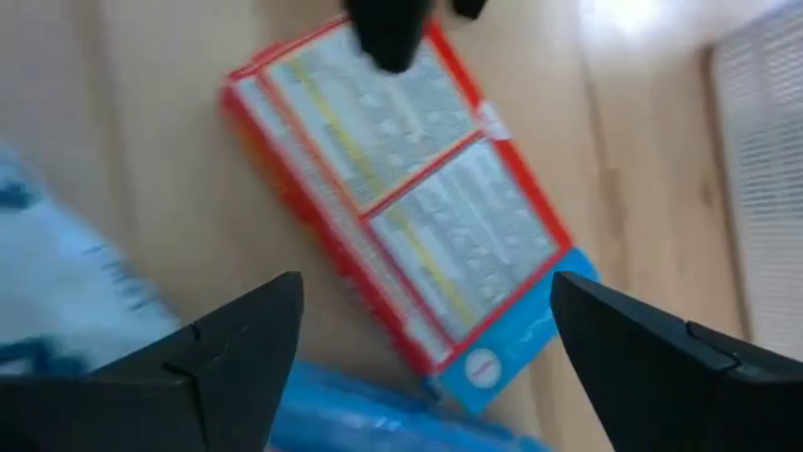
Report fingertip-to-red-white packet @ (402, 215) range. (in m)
0.028 m.
